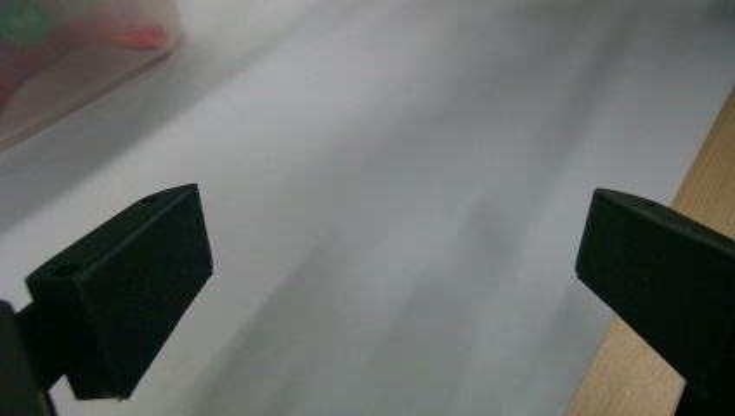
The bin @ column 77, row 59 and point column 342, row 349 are 15.7 cm apart.
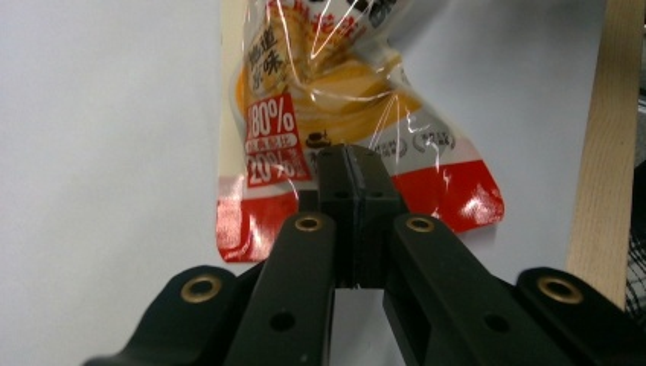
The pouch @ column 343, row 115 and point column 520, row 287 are 6.5 cm apart.
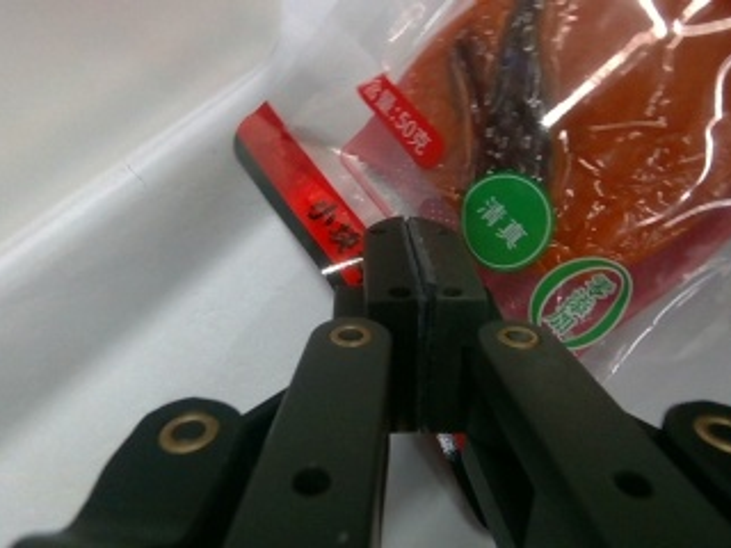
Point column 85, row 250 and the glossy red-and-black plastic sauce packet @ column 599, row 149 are 11.8 cm apart.
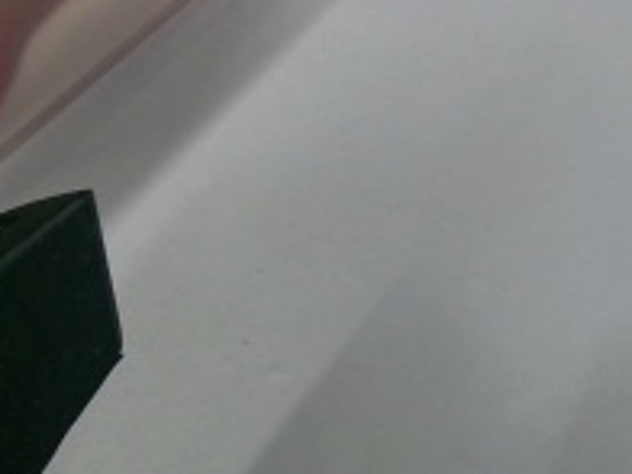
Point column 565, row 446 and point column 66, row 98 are 14.7 cm apart.
